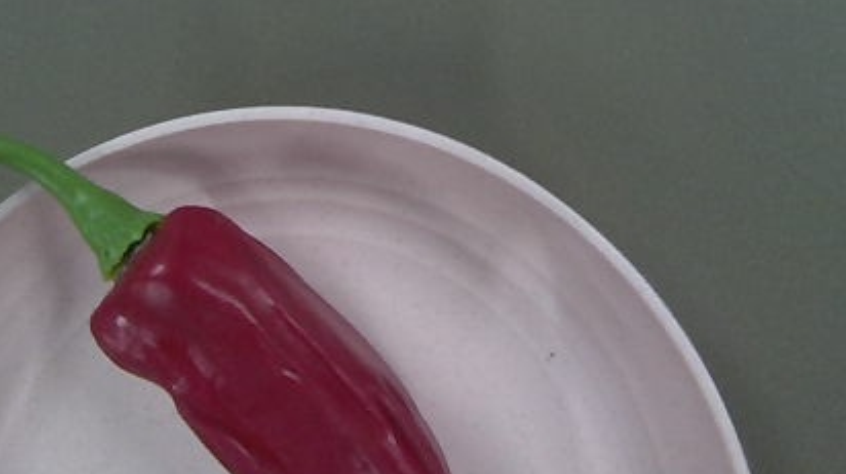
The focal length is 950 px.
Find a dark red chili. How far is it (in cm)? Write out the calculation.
Position in the image: (206, 314)
Opposite edges: (172, 397), (297, 275)
Span in the image = √((297 − 172)² + (397 − 275)²) = 175 px
Actual span ≈ 3.5 cm
Depth = focal length × actual span ÷ span in the image = 950 × 3.5 ÷ 175 = 19.0 cm
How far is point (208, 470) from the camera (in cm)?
22.3
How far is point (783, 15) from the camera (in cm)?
23.2
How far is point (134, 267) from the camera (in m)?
0.187
